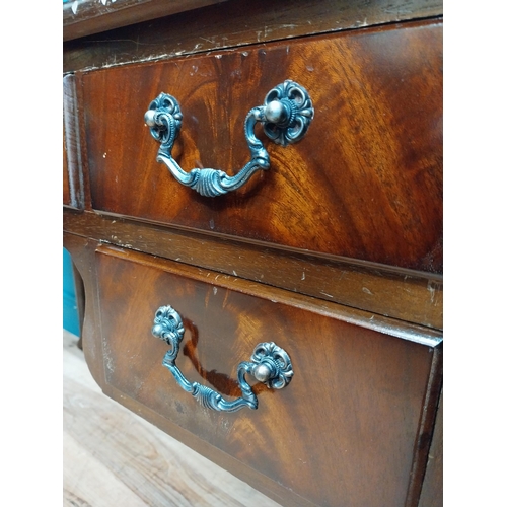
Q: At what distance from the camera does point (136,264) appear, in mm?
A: That's 553mm.
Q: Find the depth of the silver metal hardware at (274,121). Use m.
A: Close to 0.410m.
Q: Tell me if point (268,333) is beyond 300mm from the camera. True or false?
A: True
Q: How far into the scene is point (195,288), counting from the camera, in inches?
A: Its depth is about 20.2in.
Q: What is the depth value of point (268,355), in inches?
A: Roughly 18.6in from the viewpoint.
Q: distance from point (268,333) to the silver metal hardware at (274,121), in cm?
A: I get 15.1cm.
